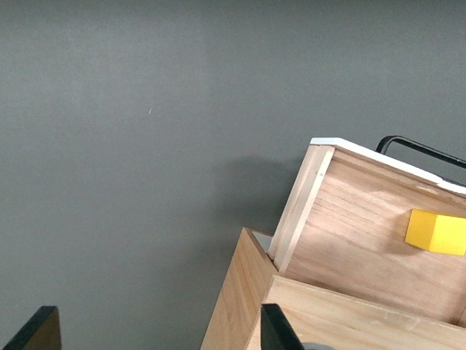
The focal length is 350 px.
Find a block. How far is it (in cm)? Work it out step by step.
Location: (433, 232)
Edge pixels: (434, 252), (441, 213)
Span in pixels = sqrt((441 - 434)**2 + (252 - 213)**2) = 40 px
Physical span ~ 5.1 cm
Distance = focal length * physical span / span in pixels = 350 * 5.1 / 40 = 44.6 cm
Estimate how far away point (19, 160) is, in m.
0.585
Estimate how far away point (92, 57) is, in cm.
55.0
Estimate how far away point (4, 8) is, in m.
0.534
